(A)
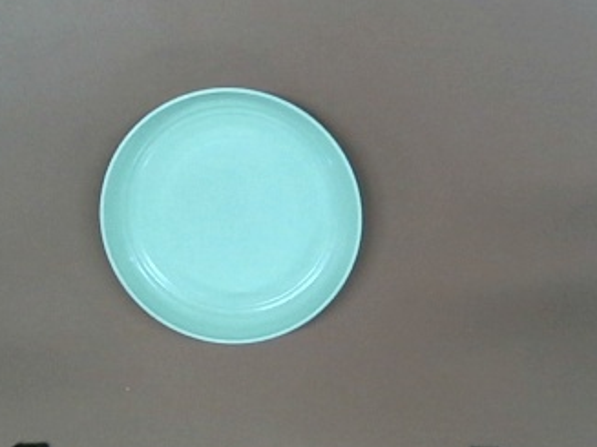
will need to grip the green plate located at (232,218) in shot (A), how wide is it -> 0.200 m
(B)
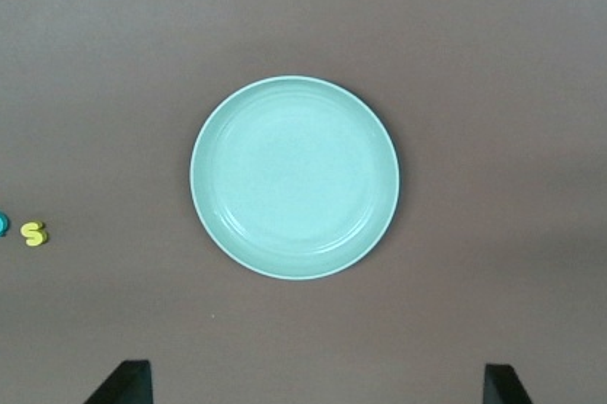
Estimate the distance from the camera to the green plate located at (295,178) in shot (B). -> 0.553 m
